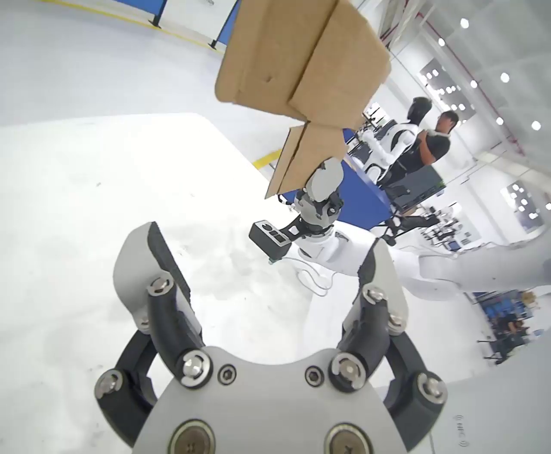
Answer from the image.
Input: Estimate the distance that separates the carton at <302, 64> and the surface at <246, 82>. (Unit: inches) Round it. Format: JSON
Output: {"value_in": 2}
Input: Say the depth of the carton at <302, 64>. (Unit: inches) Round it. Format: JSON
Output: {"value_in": 5}
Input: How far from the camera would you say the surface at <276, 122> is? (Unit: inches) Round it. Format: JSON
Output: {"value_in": 138}
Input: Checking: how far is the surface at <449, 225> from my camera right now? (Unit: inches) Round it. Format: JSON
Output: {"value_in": 215}
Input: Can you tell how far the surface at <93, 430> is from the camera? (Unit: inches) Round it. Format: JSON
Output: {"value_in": 7}
